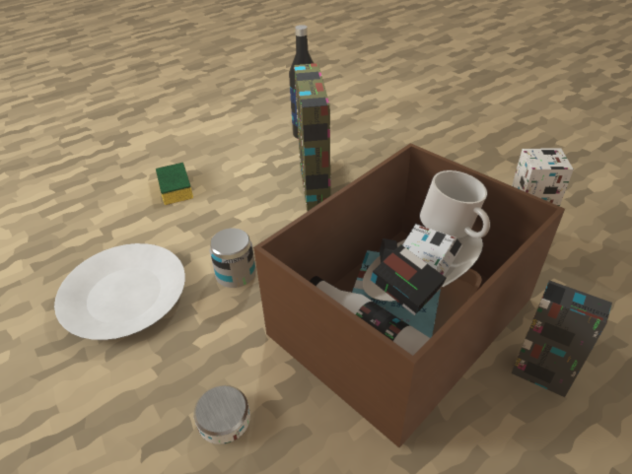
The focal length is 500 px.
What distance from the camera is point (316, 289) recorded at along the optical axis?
70.4 centimetres

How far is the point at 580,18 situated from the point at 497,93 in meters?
0.779

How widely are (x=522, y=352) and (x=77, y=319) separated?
78.8 cm

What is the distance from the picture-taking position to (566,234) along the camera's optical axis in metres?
1.099

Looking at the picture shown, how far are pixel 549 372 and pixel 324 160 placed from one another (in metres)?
0.582

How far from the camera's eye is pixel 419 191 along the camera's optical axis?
3.334ft

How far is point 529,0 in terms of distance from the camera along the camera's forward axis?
2208 millimetres

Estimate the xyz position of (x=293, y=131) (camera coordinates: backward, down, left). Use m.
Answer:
(-1.424, -0.301, 0.065)

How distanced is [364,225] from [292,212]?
0.251m

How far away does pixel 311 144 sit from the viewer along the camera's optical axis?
1050 millimetres

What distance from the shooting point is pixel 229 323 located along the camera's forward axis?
0.939m

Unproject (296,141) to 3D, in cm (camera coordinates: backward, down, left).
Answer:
(-141.2, -27.0, 5.7)

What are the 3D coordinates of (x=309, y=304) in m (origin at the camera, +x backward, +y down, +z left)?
(-0.733, 0.098, 0.011)

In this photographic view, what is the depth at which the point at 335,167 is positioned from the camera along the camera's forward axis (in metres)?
1.312

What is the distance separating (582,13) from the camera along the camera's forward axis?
2068mm

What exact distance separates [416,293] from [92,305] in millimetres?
635

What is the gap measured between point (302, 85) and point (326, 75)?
0.703 m

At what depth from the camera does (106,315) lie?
954 millimetres
